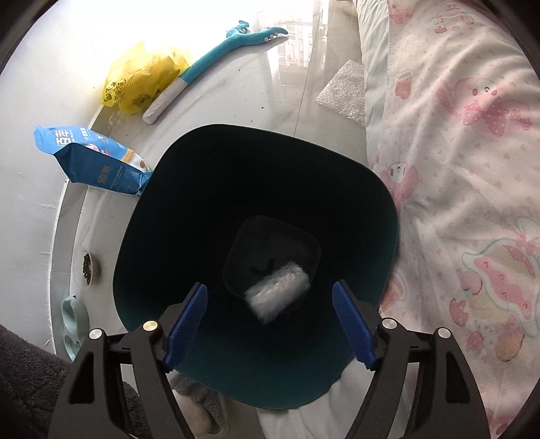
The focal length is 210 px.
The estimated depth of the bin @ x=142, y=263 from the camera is 0.192 m.
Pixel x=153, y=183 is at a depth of 0.174 m.
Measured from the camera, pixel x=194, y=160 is 0.198 m away.
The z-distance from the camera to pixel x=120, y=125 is 0.568 m.
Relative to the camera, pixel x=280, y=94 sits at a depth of 0.506 m.
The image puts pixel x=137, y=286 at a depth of 0.185 m.
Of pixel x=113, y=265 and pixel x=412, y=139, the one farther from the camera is pixel x=113, y=265.
